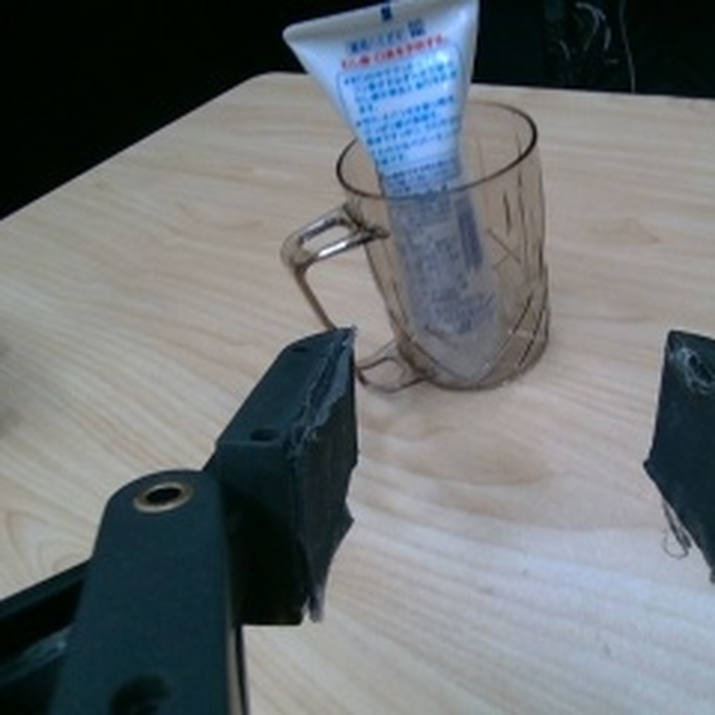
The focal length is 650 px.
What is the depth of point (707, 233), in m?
0.340
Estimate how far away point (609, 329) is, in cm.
30.1
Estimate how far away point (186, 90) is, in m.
0.858
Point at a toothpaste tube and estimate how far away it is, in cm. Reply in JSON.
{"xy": [388, 52], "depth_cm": 20.8}
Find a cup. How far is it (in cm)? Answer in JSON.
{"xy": [448, 239], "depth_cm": 23.2}
